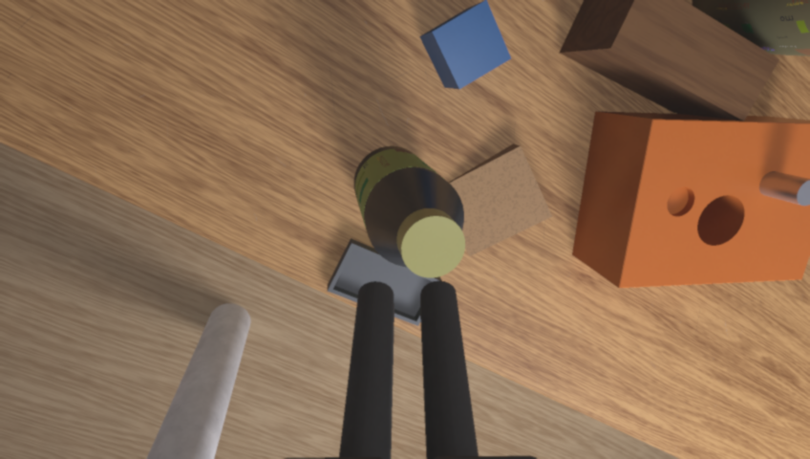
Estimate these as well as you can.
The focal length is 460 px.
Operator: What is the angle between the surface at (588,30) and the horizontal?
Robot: 90 deg
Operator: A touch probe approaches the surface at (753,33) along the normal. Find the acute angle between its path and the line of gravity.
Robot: 85 deg
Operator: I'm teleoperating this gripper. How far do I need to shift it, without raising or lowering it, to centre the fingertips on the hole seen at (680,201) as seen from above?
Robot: 8 inches
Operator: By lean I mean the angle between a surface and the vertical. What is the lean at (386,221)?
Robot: 28 deg
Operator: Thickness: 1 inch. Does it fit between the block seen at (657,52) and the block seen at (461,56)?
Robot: yes
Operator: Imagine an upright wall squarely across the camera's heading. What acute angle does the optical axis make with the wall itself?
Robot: 21 deg
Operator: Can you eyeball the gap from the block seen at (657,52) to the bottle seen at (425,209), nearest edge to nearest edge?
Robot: 5 inches
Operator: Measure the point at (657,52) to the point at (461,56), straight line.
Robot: 5 inches
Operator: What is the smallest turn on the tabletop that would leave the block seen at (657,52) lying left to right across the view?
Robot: 23 deg
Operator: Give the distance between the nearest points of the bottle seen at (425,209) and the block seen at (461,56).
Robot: 2 inches
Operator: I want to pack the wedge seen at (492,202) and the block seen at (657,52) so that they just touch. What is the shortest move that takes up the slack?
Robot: 3 inches
